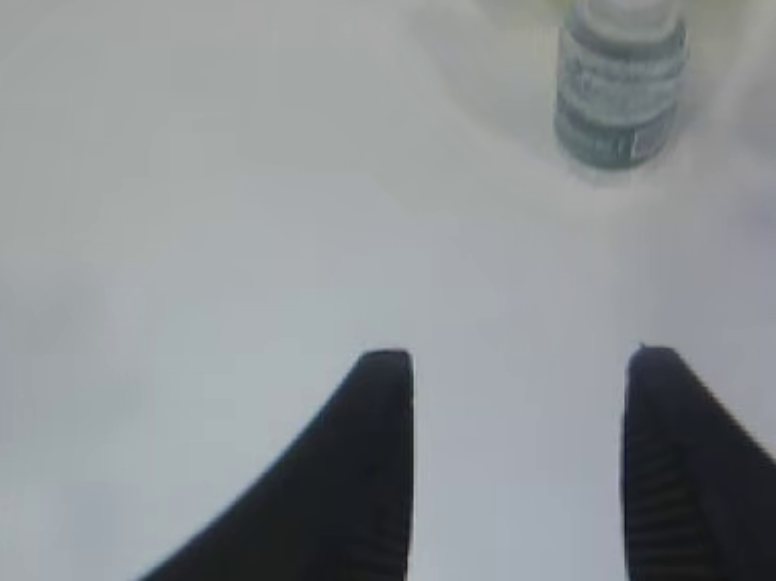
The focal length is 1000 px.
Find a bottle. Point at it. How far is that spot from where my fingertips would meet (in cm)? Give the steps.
Where the fingertips would meet: at (516, 423), depth ≈ 12.0 cm
Bottle: at (623, 52), depth ≈ 42.2 cm
Ahead = object depth - fingertip depth = 42.2 - 12.0 = 30.2 cm
Right of the fingertips ≈ 5.0 cm
Down from the fingertips ≈ -7.6 cm
Total distance = √(ahead² + right² + down²) = √(30.2² + 5.0² + (-7.6)²) = 31.5 cm
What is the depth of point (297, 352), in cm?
50.1
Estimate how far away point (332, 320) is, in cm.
50.8
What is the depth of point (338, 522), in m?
0.080
